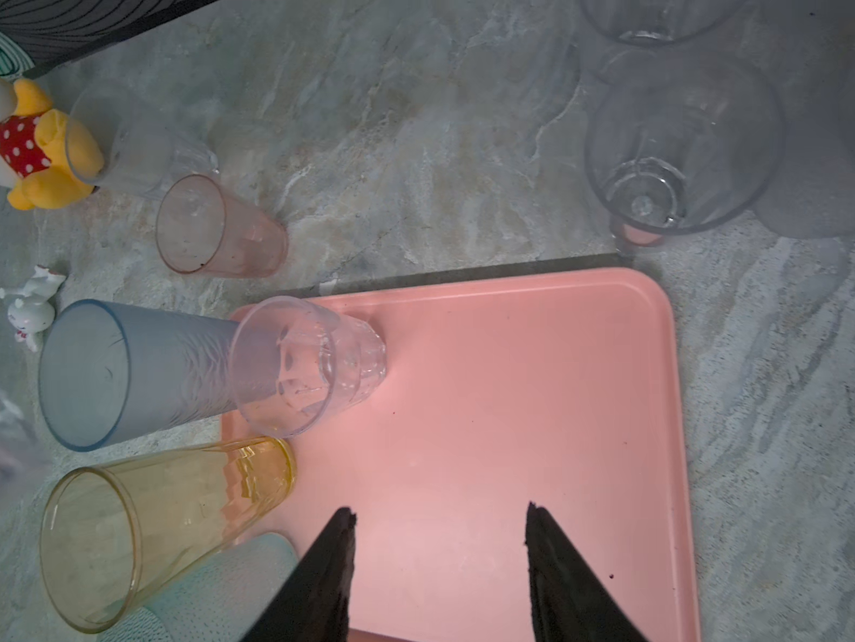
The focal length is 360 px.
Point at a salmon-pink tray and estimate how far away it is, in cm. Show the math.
Location: (522, 406)
Opposite edges: (295, 488), (684, 455)
Size in the image = sqrt((684 - 295)^2 + (488 - 455)^2) = 390 px
Actual size: about 30.4 cm
Distance = focal length * actual size / size in the image = 360 * 30.4 / 390 = 28.1 cm
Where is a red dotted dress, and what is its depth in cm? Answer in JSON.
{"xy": [19, 149], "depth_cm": 38.8}
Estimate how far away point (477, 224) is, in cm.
29.3
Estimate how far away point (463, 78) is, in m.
0.304
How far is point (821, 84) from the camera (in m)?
0.231
